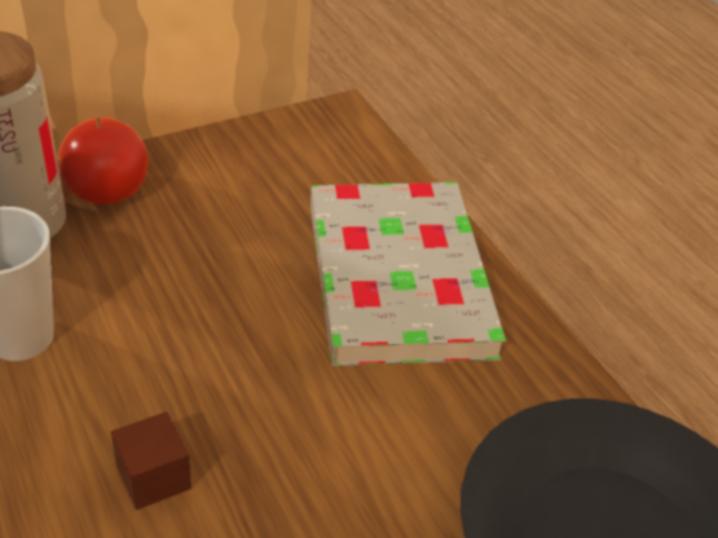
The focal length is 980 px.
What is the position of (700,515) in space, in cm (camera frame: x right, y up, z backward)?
(20.7, -15.0, -60.9)

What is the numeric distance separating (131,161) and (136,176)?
0.047ft

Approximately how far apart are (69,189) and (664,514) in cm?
51.3

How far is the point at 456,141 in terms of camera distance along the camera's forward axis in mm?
2261

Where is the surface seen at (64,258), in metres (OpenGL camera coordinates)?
(-0.226, 0.009, -0.738)

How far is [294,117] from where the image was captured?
89.4 cm

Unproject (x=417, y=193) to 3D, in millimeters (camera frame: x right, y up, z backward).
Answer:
(46, 61, -794)

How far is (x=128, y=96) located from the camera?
96.5 centimetres

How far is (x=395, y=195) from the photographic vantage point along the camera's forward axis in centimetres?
78.9

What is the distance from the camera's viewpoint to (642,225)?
6.860 ft

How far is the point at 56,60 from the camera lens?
901 mm

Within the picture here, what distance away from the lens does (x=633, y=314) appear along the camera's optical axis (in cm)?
189.6

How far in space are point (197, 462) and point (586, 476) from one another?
246 mm

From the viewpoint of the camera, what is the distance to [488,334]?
0.69 m

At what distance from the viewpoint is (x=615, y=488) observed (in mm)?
622
